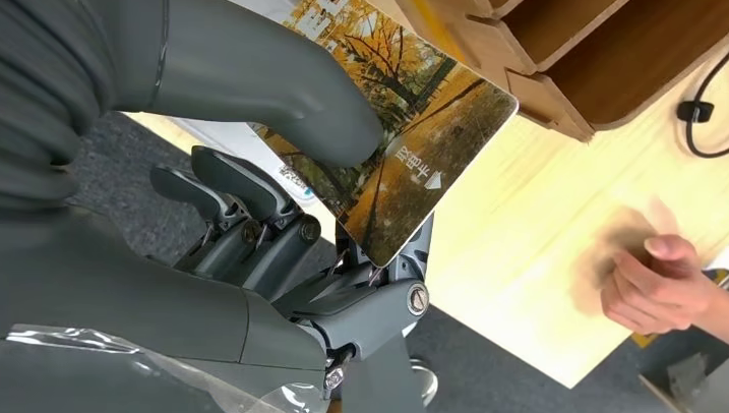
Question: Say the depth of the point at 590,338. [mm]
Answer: Approximately 463 mm.

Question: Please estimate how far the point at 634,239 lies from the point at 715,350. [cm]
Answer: I get 264.7 cm.

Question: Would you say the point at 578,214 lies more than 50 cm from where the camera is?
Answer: no

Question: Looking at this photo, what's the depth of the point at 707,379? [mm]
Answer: The depth is 2338 mm.

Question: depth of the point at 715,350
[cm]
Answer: About 232.2 cm from the camera.

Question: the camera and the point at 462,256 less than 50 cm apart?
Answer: yes

